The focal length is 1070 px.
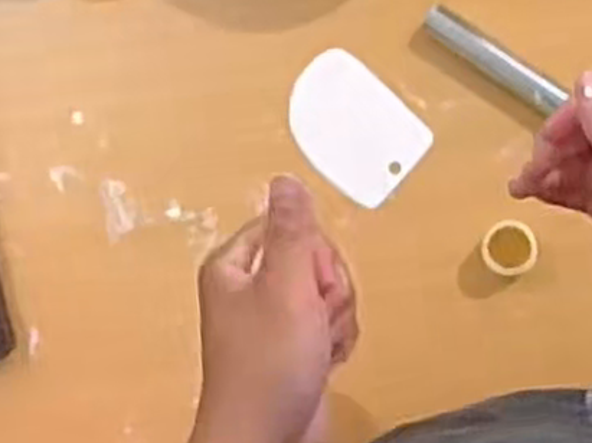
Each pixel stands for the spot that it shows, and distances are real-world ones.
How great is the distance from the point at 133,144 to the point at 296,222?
40.1 cm

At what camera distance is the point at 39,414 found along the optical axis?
2.785ft

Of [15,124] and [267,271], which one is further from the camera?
[15,124]

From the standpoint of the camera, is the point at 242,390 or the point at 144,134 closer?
the point at 242,390

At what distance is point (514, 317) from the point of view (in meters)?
0.79

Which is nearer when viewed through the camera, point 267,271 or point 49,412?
point 267,271

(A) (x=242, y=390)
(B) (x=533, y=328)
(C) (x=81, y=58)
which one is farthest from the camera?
(C) (x=81, y=58)

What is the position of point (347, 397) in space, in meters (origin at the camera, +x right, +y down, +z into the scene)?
(0.039, 0.134, 0.813)

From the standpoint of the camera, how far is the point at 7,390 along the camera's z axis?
2.807 ft

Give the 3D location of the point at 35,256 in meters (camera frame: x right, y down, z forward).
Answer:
(-0.200, 0.027, 0.855)

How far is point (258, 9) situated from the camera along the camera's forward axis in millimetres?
850

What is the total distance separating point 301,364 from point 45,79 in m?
0.48

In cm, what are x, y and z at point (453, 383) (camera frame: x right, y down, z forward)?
(11.9, 12.3, 80.6)

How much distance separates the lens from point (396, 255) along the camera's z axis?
2.650 ft

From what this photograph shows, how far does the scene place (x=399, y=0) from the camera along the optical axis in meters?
0.83

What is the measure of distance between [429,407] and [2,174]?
1.244ft

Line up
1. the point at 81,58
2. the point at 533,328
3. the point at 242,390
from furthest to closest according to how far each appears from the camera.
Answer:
the point at 81,58
the point at 533,328
the point at 242,390

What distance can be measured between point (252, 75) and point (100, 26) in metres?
0.13

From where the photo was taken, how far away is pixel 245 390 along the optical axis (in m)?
0.48

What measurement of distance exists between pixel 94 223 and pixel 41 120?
95 mm

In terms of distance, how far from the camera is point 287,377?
47.3 cm

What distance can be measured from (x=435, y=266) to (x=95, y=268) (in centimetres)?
26.2

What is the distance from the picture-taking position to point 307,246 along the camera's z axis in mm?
484
